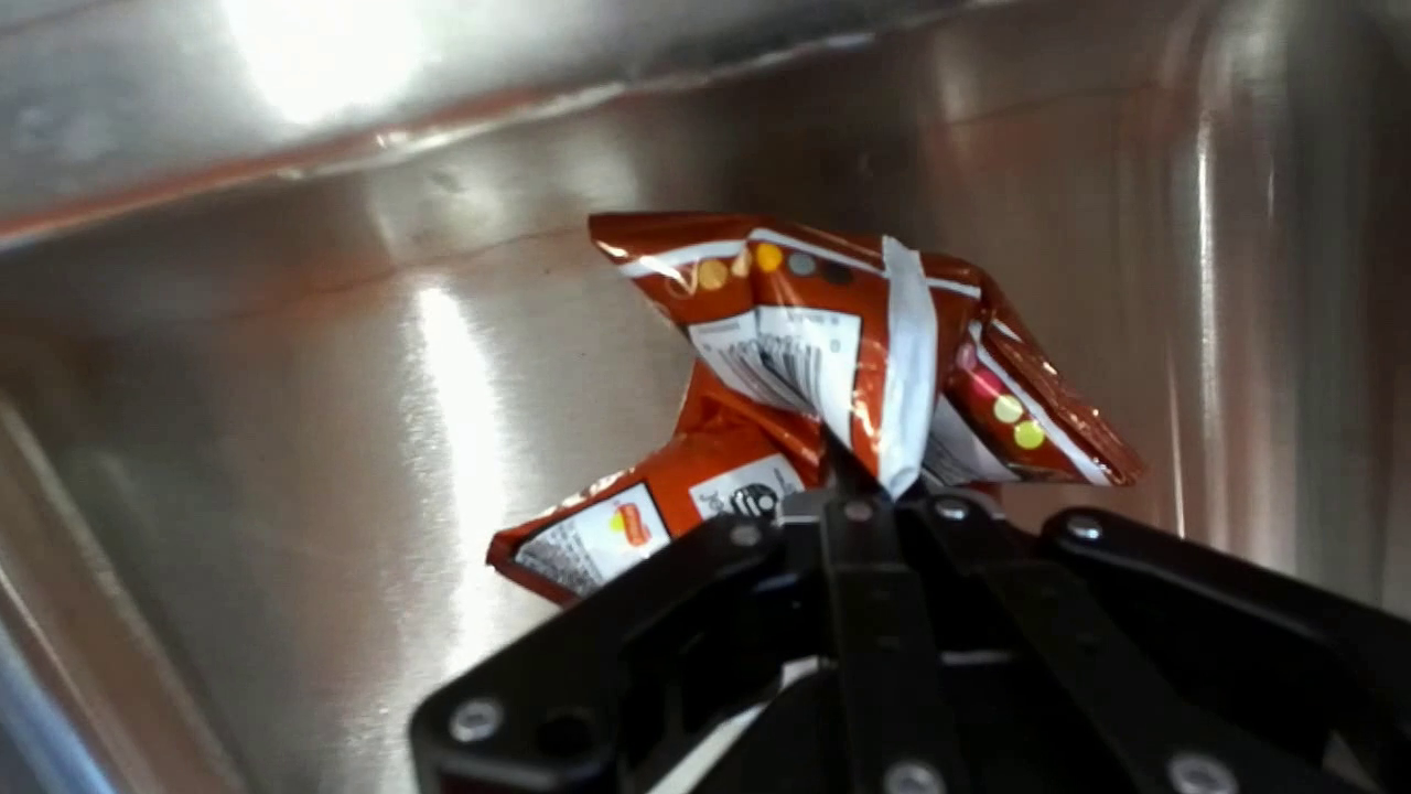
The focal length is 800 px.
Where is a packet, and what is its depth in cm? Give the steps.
Pixel: (850, 329)
Opposite edges: (819, 417), (924, 254)
Apparent size = sqrt((924 - 819)^2 + (417 - 254)^2) = 194 px
True size ≈ 3.7 cm
Depth = focal length * true size / apparent size = 800 * 3.7 / 194 = 15.3 cm
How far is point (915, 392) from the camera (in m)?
0.138
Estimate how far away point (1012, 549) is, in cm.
11.5
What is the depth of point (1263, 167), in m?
0.186
